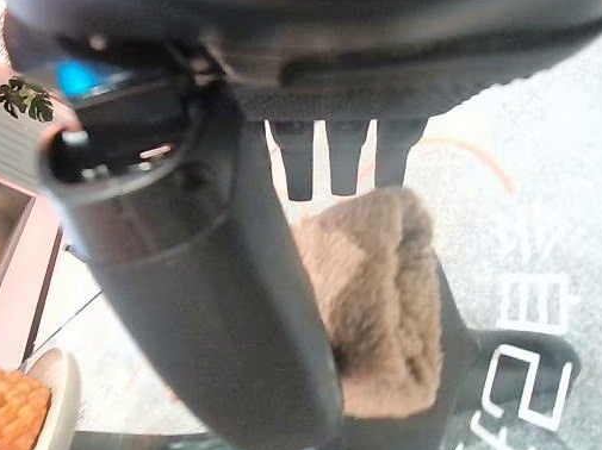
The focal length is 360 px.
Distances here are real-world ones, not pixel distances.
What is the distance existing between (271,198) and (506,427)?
0.725 feet

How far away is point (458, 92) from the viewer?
0.200 feet

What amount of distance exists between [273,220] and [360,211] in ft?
0.17

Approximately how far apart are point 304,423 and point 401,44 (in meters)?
0.09

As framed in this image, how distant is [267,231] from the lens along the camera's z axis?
6.8 centimetres

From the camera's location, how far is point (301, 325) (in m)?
0.08

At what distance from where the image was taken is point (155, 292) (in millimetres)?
64

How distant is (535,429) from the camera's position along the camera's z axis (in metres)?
0.20

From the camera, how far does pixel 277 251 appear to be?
71 mm

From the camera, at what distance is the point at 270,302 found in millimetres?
71

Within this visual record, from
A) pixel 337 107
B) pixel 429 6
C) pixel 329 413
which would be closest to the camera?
pixel 429 6

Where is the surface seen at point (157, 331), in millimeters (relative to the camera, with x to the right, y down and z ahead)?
(-27, 20, 70)

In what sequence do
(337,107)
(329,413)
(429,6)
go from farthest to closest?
(329,413)
(337,107)
(429,6)

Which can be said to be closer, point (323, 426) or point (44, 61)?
point (44, 61)

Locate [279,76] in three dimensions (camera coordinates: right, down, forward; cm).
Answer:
(-0.3, -2.3, 5.5)

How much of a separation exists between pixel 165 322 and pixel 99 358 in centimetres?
41.4

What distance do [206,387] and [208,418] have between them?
0.043 feet

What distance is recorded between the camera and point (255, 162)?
66mm

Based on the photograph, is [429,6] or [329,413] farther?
[329,413]

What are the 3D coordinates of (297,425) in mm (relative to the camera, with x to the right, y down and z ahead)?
(-1, 53, 96)

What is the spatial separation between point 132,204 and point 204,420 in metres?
0.06

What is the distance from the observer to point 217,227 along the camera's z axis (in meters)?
0.06
